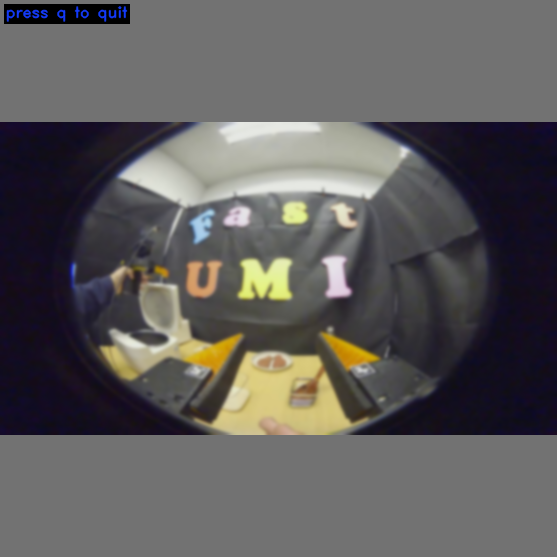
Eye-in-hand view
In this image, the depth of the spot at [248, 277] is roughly 931 mm.
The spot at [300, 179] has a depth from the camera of 1565 mm.
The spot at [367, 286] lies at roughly 791 mm from the camera.
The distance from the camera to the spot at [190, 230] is 964 mm.
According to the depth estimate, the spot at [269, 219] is 1006 mm from the camera.
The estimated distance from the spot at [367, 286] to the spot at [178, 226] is 1652 mm.
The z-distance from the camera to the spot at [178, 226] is 943 mm.
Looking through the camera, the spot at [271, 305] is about 871 mm away.
